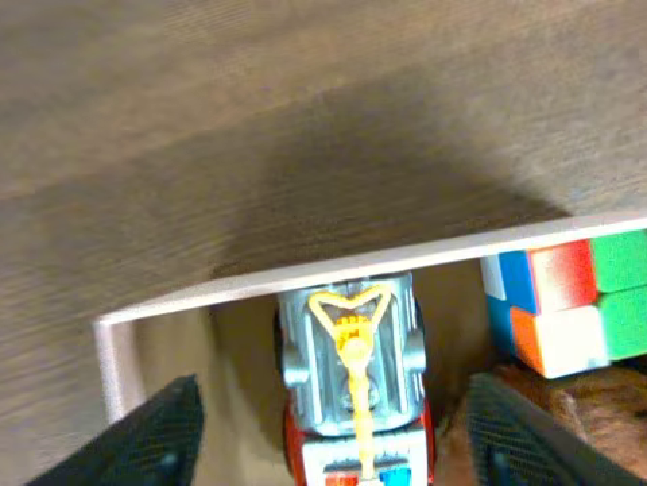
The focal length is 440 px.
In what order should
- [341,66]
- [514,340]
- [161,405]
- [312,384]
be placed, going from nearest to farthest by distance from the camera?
[161,405]
[312,384]
[514,340]
[341,66]

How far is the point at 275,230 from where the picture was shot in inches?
8.41

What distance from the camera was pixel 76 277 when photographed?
0.704 ft

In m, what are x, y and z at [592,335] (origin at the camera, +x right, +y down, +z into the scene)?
(0.099, 0.034, 0.157)

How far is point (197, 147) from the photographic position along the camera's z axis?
0.214 m

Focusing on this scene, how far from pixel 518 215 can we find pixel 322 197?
0.097 meters

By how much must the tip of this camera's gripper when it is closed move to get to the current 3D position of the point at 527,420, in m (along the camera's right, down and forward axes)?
(0.031, -0.005, -0.026)

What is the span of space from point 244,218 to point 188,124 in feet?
0.174

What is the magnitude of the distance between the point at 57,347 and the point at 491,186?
22.6 centimetres

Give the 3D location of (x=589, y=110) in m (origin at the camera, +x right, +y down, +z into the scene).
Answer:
(0.133, -0.066, 0.213)

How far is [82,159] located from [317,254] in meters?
0.123

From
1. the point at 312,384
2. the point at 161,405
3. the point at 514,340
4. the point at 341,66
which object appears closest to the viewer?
the point at 161,405

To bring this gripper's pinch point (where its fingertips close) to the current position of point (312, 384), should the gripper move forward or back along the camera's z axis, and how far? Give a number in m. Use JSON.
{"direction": "forward", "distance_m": 0.046}

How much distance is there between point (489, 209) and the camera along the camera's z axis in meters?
0.212

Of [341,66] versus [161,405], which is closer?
[161,405]

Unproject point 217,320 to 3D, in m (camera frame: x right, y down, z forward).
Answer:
(-0.051, 0.037, 0.213)

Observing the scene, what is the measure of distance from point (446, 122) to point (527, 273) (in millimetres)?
90

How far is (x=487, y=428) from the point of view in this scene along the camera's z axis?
0.083m

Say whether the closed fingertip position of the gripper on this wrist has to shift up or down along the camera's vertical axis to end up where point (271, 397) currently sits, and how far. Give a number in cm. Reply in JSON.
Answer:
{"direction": "down", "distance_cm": 4.1}

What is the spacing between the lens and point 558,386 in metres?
0.155

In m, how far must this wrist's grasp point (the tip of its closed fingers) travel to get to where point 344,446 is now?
0.057

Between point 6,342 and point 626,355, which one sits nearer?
point 626,355

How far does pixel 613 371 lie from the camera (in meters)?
0.159

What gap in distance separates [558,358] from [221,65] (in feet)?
0.643

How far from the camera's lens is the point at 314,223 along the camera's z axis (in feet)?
0.700

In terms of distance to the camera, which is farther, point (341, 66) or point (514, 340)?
point (341, 66)

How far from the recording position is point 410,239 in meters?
0.213
